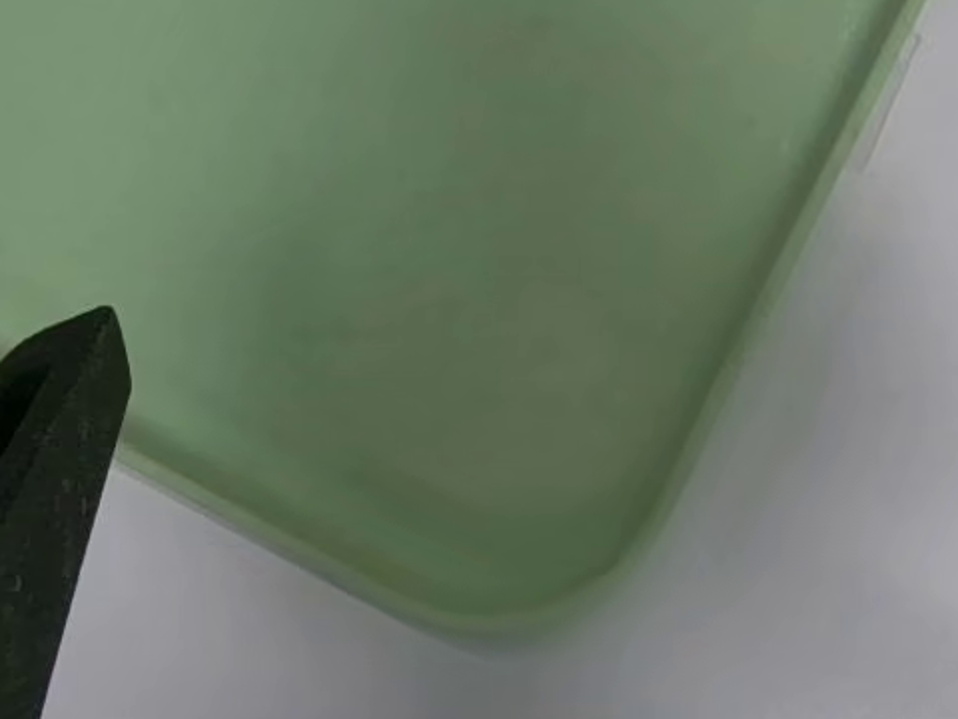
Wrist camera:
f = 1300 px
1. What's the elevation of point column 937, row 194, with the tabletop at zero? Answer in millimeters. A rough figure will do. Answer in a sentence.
Point column 937, row 194 is 0 mm above the tabletop.
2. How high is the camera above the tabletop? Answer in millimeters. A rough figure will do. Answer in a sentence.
The lens's height over the tabletop is 240 mm.
